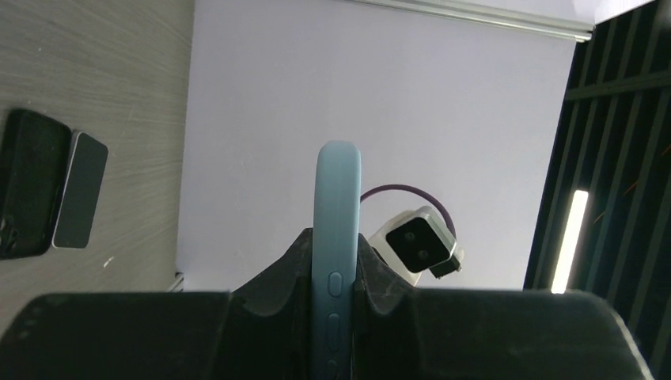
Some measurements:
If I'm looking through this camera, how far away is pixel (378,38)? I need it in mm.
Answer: 821 mm
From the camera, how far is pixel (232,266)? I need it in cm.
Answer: 88.8 cm
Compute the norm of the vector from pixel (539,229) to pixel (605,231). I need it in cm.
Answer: 60.5 cm
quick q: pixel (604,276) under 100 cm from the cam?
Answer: No
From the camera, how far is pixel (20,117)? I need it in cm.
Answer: 33.4 cm
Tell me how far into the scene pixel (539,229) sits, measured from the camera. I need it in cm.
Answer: 260.2 cm
